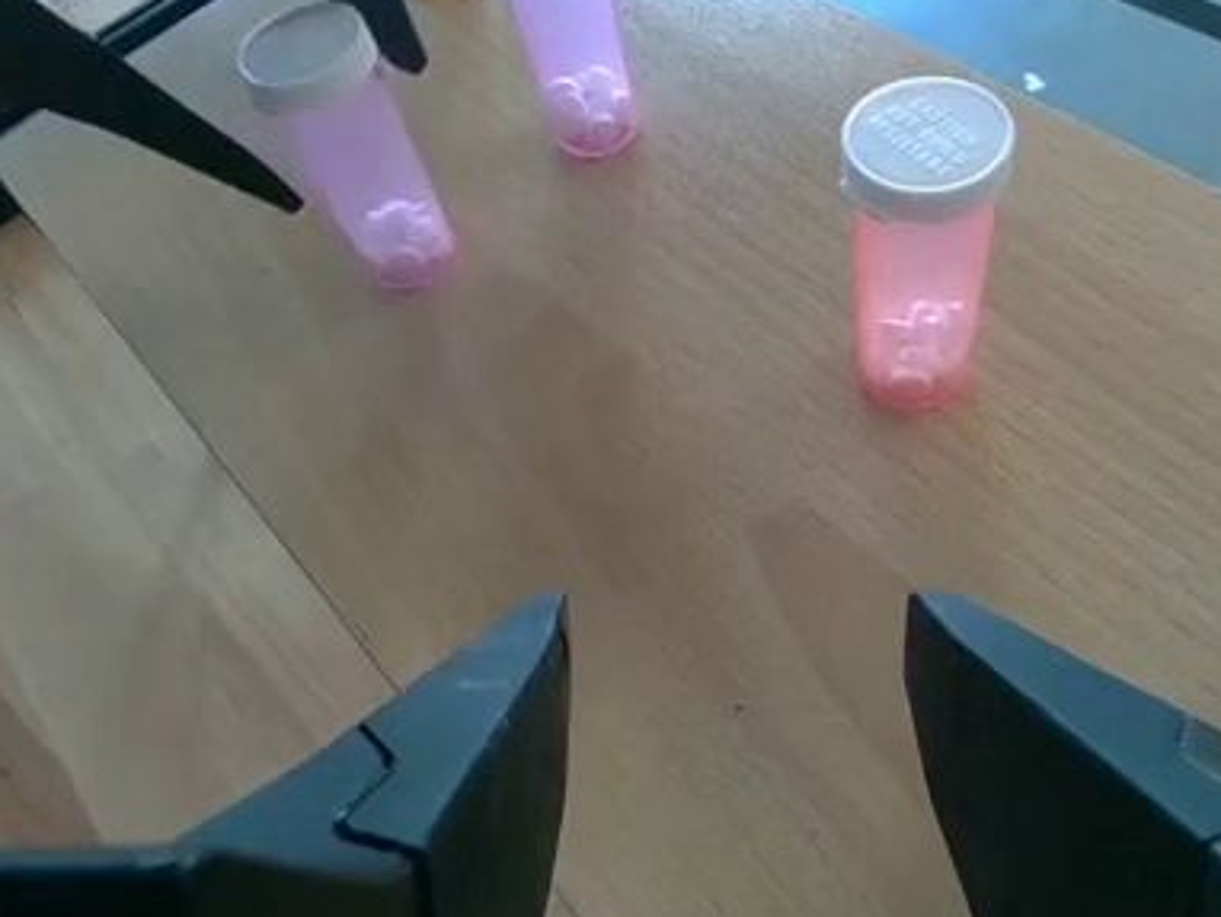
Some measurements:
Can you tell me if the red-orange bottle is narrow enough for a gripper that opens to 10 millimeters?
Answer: no
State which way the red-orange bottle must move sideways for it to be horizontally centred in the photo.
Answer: left
